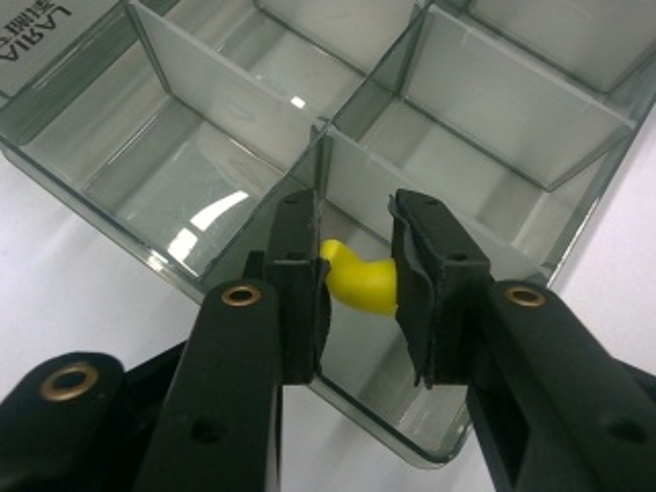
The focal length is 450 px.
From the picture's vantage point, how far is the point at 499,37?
0.170 meters

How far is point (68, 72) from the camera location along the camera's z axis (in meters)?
0.113

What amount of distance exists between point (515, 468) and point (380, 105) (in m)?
0.113

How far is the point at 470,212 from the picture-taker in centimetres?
14.9

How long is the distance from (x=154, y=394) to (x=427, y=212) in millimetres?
59

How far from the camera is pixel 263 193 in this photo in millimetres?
145

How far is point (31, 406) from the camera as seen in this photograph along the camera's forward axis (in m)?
0.052

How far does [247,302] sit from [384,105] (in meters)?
0.105

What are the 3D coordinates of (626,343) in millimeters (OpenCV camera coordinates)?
(95, 31, 141)

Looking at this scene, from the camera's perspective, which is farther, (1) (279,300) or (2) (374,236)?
(2) (374,236)

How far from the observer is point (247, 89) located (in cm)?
11.5

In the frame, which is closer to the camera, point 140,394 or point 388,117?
point 140,394

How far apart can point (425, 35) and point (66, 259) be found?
5.03 inches

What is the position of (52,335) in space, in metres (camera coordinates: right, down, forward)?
(-0.082, 0.026, 0.131)

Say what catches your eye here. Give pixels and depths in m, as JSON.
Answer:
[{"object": "dividers", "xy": [230, 93], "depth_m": 0.123}]

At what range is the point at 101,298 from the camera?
0.441 feet

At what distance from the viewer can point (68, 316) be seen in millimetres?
132

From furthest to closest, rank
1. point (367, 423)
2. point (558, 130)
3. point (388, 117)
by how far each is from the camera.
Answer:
point (388, 117) → point (558, 130) → point (367, 423)
